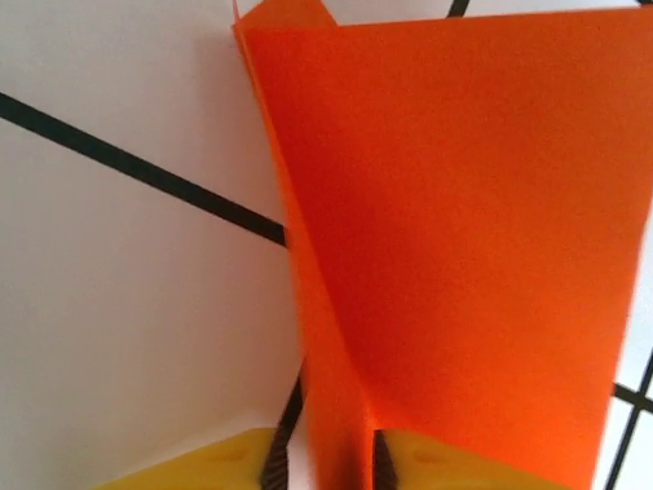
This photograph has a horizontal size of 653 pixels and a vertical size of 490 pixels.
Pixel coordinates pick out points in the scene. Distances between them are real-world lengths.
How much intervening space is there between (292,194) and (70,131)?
4.2cm

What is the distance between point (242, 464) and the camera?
0.075m

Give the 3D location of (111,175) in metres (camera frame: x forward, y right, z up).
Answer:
(0.093, -0.039, 0.013)

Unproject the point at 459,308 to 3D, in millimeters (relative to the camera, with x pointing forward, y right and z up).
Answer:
(104, 27, -13)

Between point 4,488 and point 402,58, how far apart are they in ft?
0.335

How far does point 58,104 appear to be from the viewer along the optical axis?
0.295 ft

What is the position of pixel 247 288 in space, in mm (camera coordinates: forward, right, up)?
(103, -16, -9)

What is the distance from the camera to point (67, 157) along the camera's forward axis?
0.297 ft

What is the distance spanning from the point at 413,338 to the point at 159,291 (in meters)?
0.052

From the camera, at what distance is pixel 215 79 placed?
0.100 meters

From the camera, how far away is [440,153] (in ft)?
0.305

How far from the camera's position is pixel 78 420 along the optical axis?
9.2 cm

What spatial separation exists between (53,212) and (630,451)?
0.161m

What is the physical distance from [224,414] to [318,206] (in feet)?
0.150

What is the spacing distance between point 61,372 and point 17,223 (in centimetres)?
2.8

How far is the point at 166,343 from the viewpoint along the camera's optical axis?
9.7 centimetres

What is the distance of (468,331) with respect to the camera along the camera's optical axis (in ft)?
0.343

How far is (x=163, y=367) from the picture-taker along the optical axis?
0.097 meters

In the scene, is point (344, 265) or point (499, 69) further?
point (344, 265)
